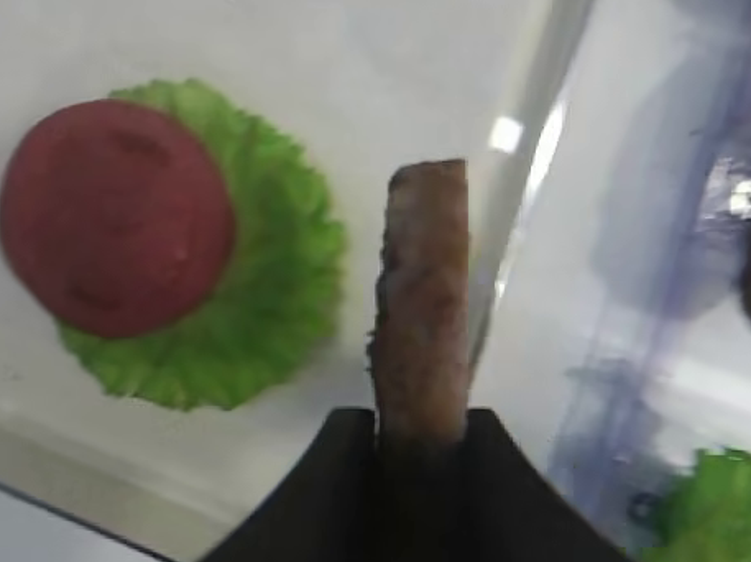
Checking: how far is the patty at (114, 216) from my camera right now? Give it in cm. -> Around 27.7 centimetres.
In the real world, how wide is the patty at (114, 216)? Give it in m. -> Around 0.080 metres.
